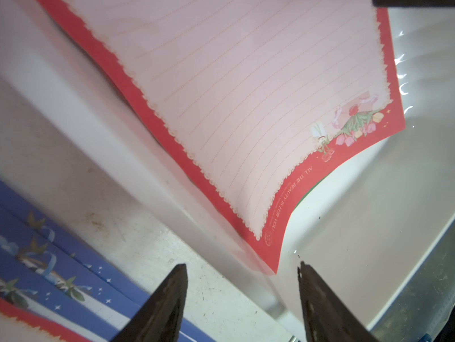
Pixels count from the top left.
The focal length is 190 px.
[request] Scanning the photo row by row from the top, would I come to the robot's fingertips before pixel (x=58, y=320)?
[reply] yes
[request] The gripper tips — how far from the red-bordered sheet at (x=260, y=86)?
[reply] 109 millimetres
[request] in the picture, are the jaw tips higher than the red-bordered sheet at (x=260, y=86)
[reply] no
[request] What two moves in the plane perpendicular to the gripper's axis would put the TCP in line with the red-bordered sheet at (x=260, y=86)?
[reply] right: 13 millimetres, up: 76 millimetres
